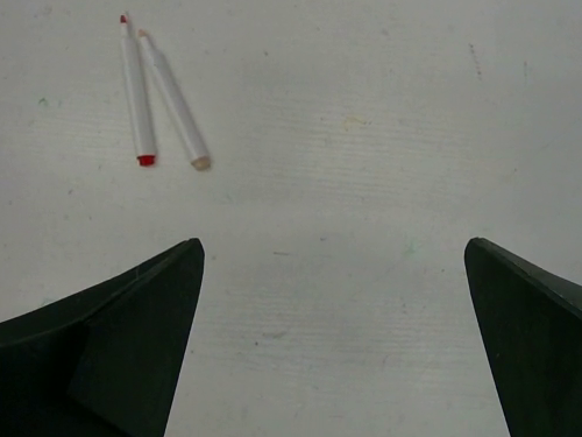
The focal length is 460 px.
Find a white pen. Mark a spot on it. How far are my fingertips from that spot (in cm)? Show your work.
Where the fingertips would meet: pixel (333, 230), depth ≈ 14.9 cm
White pen: pixel (184, 124), depth ≈ 32.6 cm
Ahead = object depth − fingertip depth = 32.6 − 14.9 = 17.7 cm
Right of the fingertips ≈ -10.8 cm
Down from the fingertips ≈ -5.4 cm
Distance = √(ahead² + right² + down²) = √(17.7² + (-10.8)² + (-5.4)²) = 21.4 cm
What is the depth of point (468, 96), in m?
0.338
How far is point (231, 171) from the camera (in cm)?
33.1
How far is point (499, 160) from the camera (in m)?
0.336
